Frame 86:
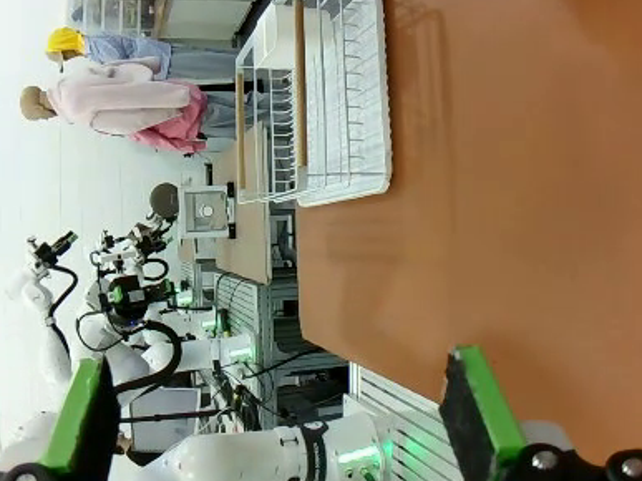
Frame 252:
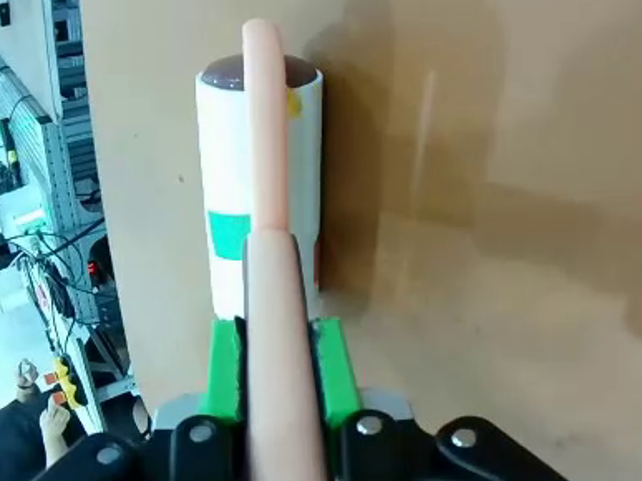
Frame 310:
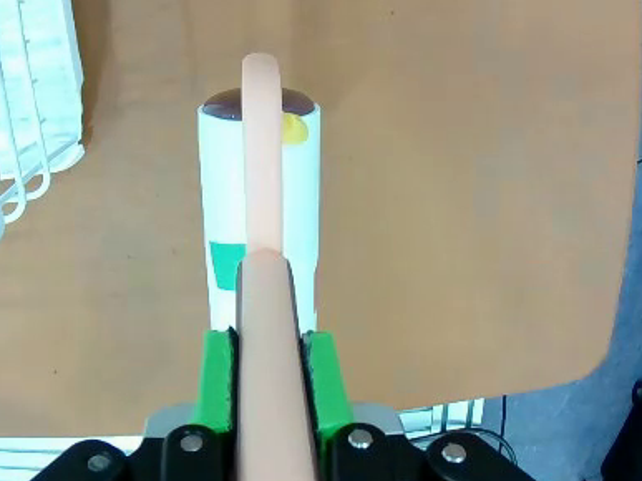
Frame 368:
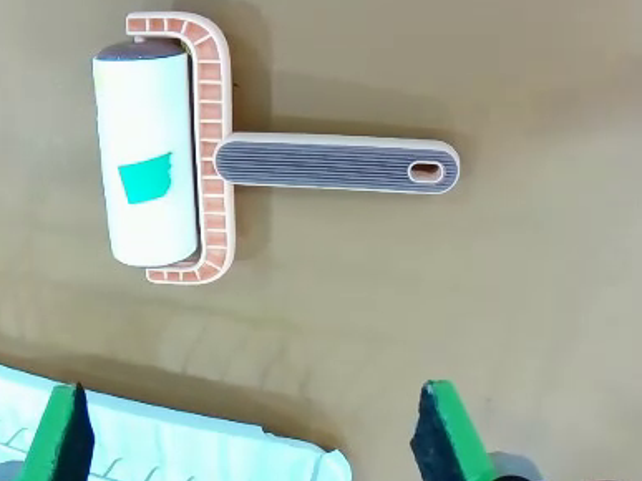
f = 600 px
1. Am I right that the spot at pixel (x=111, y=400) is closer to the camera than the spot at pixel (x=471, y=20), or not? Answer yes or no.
no
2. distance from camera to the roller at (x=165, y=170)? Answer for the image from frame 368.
approx. 25.1 centimetres
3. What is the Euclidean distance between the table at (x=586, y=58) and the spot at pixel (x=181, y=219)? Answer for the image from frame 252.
approx. 30.3 centimetres
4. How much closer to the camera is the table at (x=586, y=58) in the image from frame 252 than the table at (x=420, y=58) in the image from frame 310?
23.5 centimetres
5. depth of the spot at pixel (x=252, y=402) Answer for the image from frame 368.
approx. 36.5 centimetres
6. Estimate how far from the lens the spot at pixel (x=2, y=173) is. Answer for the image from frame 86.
approx. 483.3 centimetres
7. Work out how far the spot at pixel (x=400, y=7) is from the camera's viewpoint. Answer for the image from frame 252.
approx. 17.9 centimetres
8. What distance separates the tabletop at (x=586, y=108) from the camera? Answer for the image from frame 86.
approx. 48.1 centimetres
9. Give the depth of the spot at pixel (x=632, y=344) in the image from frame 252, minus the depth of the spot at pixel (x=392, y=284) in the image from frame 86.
-74.4 centimetres
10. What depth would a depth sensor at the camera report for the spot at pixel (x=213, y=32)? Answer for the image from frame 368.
approx. 23.9 centimetres
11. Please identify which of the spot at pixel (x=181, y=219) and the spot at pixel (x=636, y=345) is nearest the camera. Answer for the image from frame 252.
the spot at pixel (x=636, y=345)
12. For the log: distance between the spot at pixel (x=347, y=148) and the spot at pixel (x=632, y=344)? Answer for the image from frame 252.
approx. 12.2 centimetres
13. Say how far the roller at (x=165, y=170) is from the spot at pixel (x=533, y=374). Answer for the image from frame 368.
approx. 21.8 centimetres
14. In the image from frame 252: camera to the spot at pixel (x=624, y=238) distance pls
approx. 13.3 centimetres
